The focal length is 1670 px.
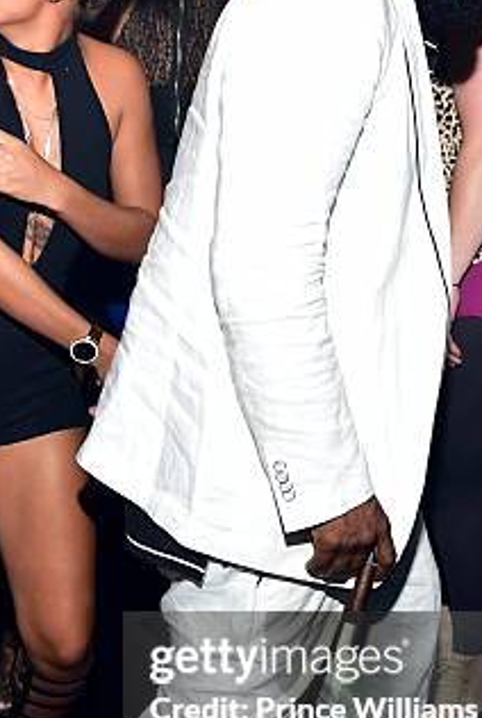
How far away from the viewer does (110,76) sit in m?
2.69

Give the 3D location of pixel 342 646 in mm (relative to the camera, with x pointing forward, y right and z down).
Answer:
(2566, 156, 443)

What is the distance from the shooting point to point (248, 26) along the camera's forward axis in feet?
6.59

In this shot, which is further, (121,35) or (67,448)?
(121,35)

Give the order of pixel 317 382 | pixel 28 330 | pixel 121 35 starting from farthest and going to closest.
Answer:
pixel 121 35
pixel 28 330
pixel 317 382

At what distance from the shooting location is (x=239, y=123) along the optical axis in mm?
1995

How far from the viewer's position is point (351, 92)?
200cm

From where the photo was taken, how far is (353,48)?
2.00 metres

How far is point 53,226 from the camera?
2.62 meters

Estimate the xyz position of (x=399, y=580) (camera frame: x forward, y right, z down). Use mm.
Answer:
(2510, 238, 334)

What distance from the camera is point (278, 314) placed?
2.00 metres

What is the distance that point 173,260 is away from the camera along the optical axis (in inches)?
86.9

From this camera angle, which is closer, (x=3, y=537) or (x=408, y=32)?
(x=408, y=32)

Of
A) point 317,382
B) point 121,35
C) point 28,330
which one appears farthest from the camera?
point 121,35

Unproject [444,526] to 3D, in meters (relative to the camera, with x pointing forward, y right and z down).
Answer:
(3.37, 0.41, 0.34)

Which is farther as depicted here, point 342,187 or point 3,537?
point 3,537

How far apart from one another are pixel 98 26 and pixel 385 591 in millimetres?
1626

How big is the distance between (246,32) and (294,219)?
229 millimetres

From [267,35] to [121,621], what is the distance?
2510mm

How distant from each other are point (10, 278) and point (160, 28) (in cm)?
121

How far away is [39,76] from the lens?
8.58 ft

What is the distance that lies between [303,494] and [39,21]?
0.94 meters

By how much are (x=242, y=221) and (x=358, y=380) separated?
12.2 inches
